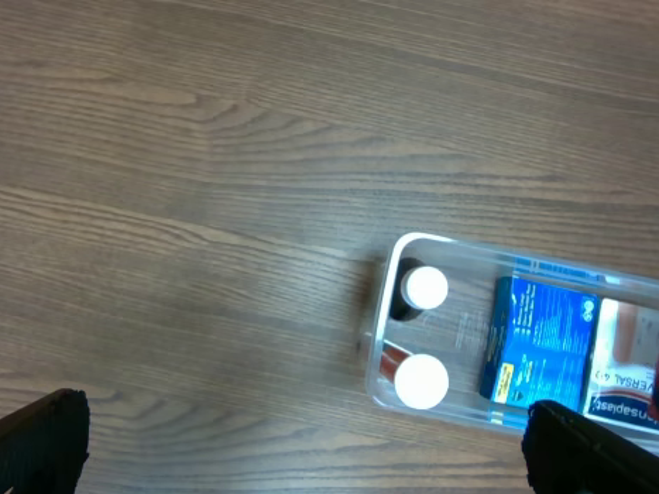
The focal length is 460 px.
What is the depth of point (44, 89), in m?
0.427
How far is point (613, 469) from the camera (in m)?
0.069
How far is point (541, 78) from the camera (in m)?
0.466
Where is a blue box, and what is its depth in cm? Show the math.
Location: (543, 315)
Edge pixels: (489, 337), (589, 354)
Span in pixels = √((589 - 489)² + (354 - 337)²) = 101 px
True span ≈ 8.7 cm
Distance from the camera = focal length · true span / span in pixels = 460 · 8.7 / 101 = 39.6 cm
